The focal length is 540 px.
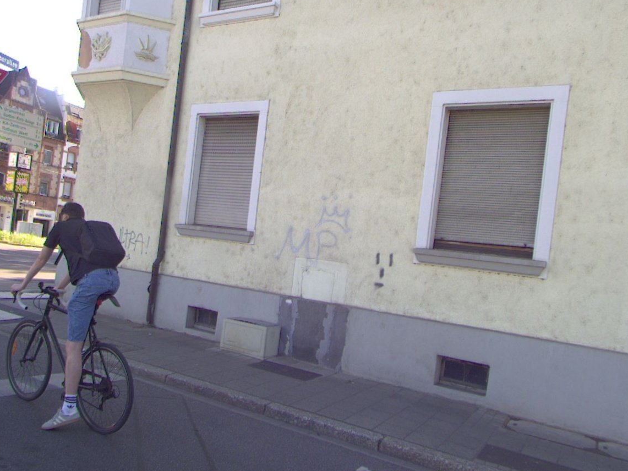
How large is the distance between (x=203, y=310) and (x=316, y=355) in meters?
2.23

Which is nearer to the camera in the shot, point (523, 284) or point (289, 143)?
point (523, 284)

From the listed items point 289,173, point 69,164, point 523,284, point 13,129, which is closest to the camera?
point 523,284

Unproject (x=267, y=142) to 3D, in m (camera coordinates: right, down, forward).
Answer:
(-0.70, -1.32, 8.11)

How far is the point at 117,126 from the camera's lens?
9725 millimetres

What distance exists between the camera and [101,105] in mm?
9765

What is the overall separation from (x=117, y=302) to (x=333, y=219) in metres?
3.83

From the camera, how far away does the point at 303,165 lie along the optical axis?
7806mm

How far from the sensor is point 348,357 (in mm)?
7128

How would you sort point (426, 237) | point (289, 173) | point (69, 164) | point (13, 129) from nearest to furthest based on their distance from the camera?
1. point (426, 237)
2. point (289, 173)
3. point (13, 129)
4. point (69, 164)

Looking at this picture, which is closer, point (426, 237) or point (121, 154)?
point (426, 237)

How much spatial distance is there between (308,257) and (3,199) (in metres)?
59.8

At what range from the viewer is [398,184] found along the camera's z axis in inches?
279

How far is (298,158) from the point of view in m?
7.84

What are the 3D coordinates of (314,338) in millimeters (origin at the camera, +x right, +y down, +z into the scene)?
(3, 1359, 7389)

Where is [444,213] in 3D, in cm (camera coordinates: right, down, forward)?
(164, -27, 697)

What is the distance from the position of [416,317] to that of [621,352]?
2183mm

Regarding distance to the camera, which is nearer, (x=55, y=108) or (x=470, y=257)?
(x=470, y=257)

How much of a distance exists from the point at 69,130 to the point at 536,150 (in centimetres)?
6964

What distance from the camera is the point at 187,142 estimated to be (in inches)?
351

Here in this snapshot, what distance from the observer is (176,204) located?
8910 millimetres

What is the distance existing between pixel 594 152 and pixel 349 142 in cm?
294

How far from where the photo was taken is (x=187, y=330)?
8.46m
